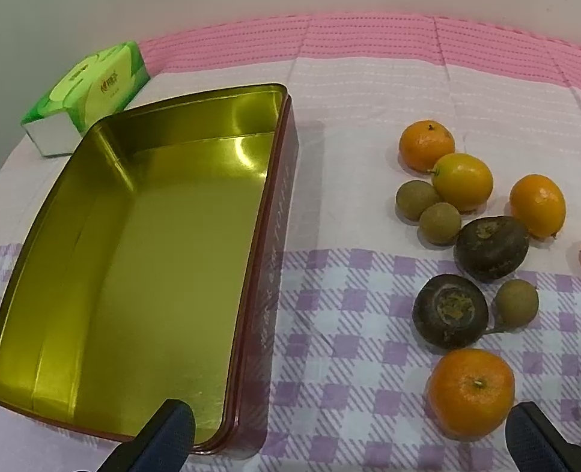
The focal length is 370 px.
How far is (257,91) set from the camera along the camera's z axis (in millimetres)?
255

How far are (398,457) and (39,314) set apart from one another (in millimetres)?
247

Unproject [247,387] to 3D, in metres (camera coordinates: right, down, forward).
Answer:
(-0.019, 0.061, 0.142)

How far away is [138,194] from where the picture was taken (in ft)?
0.919

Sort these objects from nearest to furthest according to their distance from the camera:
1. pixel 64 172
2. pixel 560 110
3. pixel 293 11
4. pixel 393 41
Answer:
pixel 64 172, pixel 560 110, pixel 393 41, pixel 293 11

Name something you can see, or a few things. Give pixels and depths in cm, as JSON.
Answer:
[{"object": "empty gold-lined toffee tin", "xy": [137, 272], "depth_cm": 23.6}, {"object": "green tissue pack", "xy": [89, 89], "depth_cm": 32.2}]

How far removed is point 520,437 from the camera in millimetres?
77

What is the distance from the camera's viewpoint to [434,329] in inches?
6.31

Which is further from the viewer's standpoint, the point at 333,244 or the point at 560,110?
the point at 560,110

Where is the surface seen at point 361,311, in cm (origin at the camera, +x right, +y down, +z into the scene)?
(3.7, 3.9, 18.7)

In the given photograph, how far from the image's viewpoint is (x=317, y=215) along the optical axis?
23.5 cm

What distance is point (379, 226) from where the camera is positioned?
0.221m

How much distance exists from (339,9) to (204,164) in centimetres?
32.2

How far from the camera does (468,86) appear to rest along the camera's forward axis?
0.992ft

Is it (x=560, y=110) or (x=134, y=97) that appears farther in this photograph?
(x=134, y=97)

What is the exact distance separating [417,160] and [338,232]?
0.243ft

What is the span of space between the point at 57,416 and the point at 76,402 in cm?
1.9

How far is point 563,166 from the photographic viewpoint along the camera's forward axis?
0.754 ft
